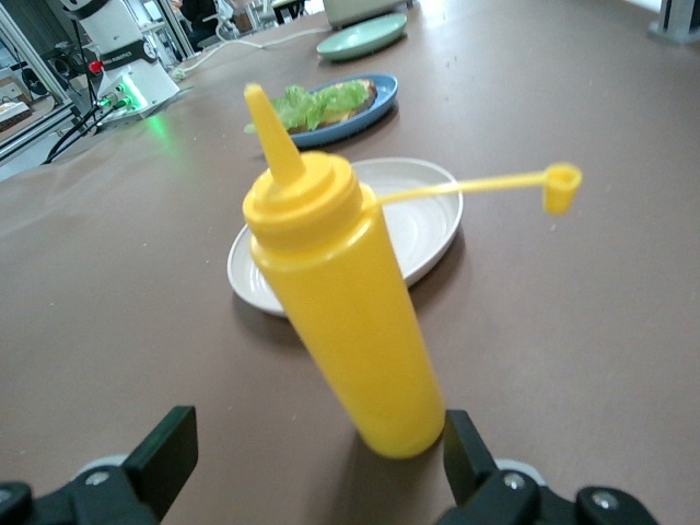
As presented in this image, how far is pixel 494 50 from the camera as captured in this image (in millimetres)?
634

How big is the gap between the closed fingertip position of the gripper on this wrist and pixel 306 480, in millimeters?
73

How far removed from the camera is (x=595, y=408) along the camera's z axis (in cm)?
20.0

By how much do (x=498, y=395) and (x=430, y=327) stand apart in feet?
0.202

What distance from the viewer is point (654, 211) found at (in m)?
0.285

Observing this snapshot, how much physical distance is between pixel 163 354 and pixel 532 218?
0.301 meters

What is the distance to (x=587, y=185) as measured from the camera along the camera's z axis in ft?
1.075

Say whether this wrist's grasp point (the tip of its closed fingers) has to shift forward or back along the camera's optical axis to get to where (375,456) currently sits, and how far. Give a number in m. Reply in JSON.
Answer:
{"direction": "forward", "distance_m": 0.049}

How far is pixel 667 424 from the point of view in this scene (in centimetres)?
18.5

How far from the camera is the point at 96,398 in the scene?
12.24 inches

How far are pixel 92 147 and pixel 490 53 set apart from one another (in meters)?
0.864

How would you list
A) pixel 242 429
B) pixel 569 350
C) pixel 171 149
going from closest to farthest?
1. pixel 569 350
2. pixel 242 429
3. pixel 171 149

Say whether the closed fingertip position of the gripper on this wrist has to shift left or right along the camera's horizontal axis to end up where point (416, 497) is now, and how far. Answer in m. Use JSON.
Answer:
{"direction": "right", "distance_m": 0.040}

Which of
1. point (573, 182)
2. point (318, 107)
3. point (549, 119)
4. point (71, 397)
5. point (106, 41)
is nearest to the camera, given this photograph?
point (573, 182)

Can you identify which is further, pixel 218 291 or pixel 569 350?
pixel 218 291

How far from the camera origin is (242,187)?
528 millimetres

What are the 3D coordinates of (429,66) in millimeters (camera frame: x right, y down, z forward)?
(121, -315, 669)

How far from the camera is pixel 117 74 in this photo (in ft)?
3.305

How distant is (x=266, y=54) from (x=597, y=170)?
1.086m

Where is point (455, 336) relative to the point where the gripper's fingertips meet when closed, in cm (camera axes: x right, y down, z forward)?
(7.3, -1.6, 9.2)

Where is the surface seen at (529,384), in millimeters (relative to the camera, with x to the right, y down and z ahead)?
(92, 62, 218)

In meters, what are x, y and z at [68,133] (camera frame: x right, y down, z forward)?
(-0.672, -0.308, 0.990)

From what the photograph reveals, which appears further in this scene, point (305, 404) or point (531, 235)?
point (531, 235)

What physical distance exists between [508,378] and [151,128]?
0.933 meters

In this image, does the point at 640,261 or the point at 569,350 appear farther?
the point at 640,261

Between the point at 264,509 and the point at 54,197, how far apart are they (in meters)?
0.759

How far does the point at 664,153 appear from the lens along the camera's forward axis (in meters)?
0.330
